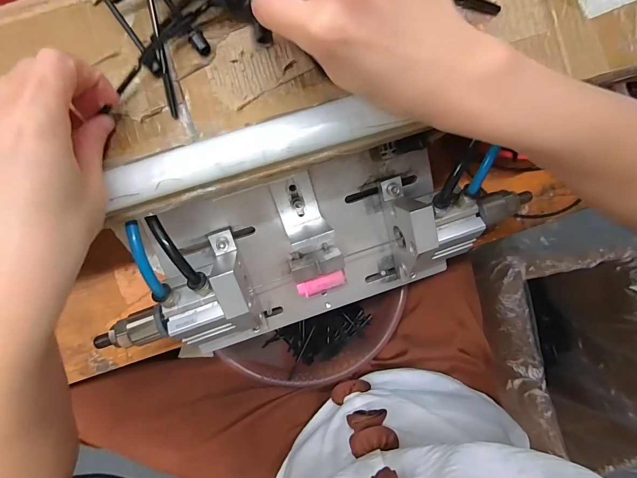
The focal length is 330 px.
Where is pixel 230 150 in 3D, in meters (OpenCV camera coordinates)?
(-0.057, -0.058, 0.215)

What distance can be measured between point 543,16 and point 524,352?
2.022 ft

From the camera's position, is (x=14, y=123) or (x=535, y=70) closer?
(x=14, y=123)

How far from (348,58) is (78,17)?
19.1 cm

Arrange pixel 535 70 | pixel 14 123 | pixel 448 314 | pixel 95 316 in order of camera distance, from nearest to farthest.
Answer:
pixel 14 123 → pixel 535 70 → pixel 95 316 → pixel 448 314

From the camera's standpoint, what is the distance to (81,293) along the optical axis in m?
0.353

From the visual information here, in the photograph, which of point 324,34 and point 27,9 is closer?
point 324,34

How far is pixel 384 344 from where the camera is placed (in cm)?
54.5

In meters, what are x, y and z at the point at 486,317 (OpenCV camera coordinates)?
(0.355, 0.165, 0.700)

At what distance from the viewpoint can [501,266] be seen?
26.73 inches

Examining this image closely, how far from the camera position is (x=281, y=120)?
214 millimetres

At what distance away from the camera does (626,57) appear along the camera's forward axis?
0.244 meters

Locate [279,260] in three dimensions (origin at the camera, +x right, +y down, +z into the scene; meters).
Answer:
(-0.039, 0.022, 0.329)

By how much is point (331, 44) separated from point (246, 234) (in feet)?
0.646

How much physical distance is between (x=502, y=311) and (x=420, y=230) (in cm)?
51.5

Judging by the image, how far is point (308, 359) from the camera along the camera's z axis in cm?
56.9

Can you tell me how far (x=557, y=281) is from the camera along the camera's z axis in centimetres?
94.4

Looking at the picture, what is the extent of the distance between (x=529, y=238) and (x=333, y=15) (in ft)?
2.766

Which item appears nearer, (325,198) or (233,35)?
(233,35)

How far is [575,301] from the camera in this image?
905mm

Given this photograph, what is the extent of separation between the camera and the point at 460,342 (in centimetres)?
48.1

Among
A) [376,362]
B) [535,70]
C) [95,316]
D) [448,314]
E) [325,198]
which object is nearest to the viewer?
[535,70]

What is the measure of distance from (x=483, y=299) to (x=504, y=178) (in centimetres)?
40.3
